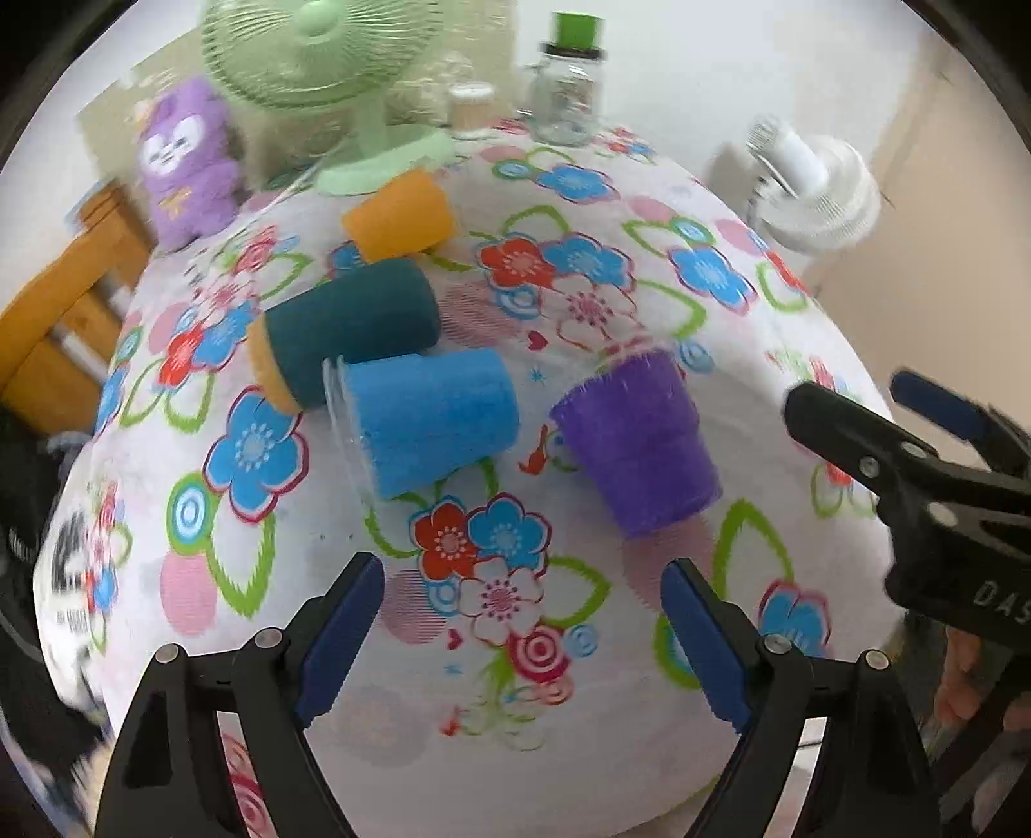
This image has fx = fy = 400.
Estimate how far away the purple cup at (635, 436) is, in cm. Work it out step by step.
True size ~ 6.9 cm
Edges: (604, 373), (678, 521)
Size in the image = sqrt((678 - 604)**2 + (521 - 373)**2) = 165 px
Depth = focal length * true size / size in the image = 400 * 6.9 / 165 = 16.7 cm
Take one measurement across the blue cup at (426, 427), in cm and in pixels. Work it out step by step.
True size ~ 5.8 cm
Edges: (414, 354), (435, 481)
Size in the image = sqrt((435 - 414)**2 + (481 - 354)**2) = 129 px
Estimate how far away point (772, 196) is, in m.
0.512
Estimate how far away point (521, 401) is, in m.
0.230
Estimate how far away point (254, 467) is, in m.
0.207
